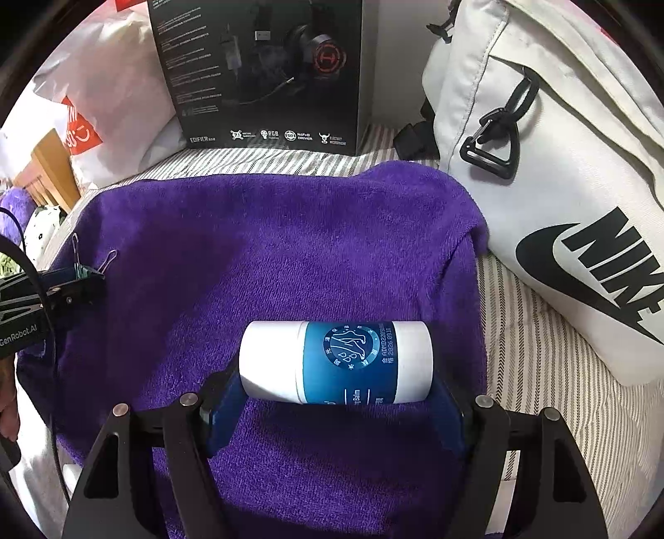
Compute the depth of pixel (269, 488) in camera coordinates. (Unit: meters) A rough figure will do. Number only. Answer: 0.09
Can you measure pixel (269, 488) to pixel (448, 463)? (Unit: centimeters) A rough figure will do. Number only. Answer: 9
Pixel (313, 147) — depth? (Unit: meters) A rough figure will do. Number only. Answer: 0.23
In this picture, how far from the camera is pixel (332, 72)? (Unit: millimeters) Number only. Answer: 153
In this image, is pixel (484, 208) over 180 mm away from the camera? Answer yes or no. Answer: no
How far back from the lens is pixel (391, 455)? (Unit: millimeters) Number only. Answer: 99
